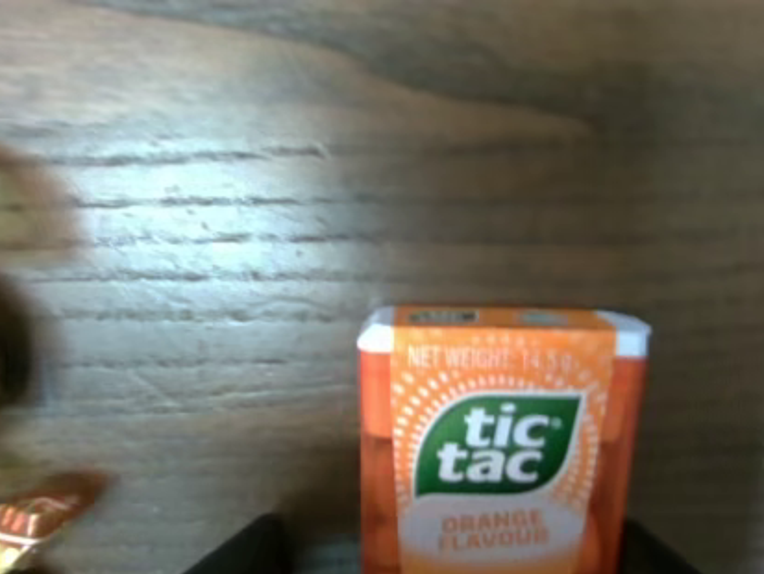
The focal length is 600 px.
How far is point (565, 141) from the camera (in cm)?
8.7
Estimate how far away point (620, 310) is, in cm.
9.3
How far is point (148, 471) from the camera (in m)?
0.093
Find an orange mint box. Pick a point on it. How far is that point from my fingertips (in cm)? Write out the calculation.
Where the fingertips would meet: pixel (438, 557), depth ≈ 9.6 cm
Orange mint box: pixel (500, 387), depth ≈ 7.2 cm
Forward = object depth - fingertip depth = 7.2 - 9.6 = -2.4 cm
Right of the fingertips ≈ 0.7 cm
Down from the fingertips ≈ -2.9 cm
Total distance = √(forward² + right² + down²) = √((-2.4)² + 0.7² + (-2.9)²) = 3.8 cm
